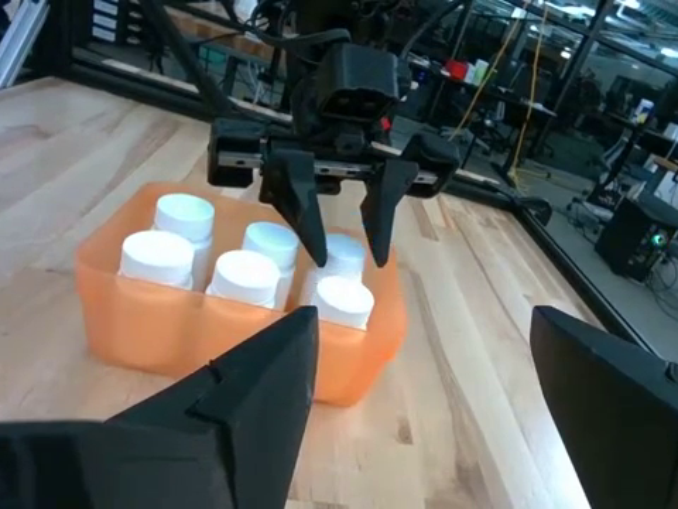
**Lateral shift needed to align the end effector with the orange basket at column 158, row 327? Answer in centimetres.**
13.4 cm to the left

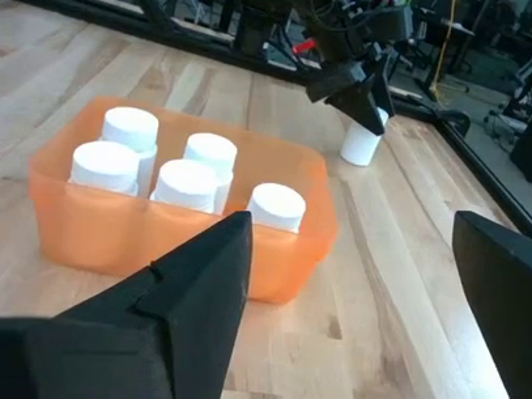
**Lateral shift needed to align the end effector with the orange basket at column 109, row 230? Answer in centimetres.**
13.3 cm to the left

